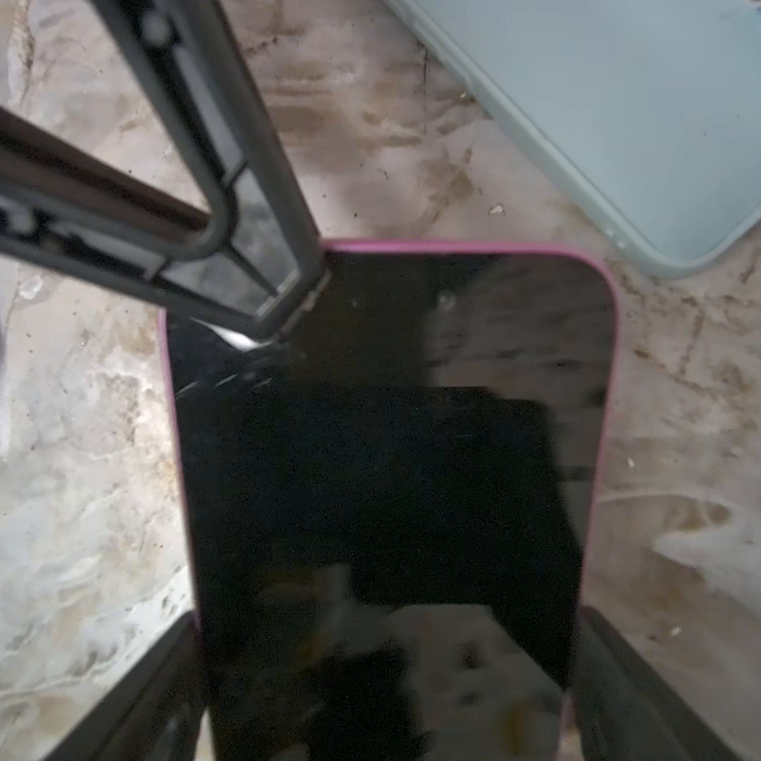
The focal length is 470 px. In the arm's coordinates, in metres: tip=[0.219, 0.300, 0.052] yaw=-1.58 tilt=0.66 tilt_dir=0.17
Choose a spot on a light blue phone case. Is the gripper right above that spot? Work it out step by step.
Light blue phone case: at (637, 80)
Where the gripper would land: (386, 635)
Error right in the image ~ 0.072 m
Error up in the image ~ 0.136 m
Image right, in the arm's axes = (cos(yaw), sin(yaw)) = (cos(-1.58), sin(-1.58)) = (-0.009, -1.000)
Image up, in the arm's axes = (-sin(yaw), cos(yaw)) = (1.000, -0.009)
Move = error right * image right + error up * image up = 0.072 * (-0.009, -1.000) + 0.136 * (1.000, -0.009) = (0.135, -0.073) m
Goal = tip + move = (0.219, 0.300) + (0.135, -0.073) = (0.354, 0.227) m
Distance to move = sqrt(0.135**2 + (-0.073)**2) = 0.153 m
Lined up (within 0.02 m)? 0.153 >= 0.02, so no
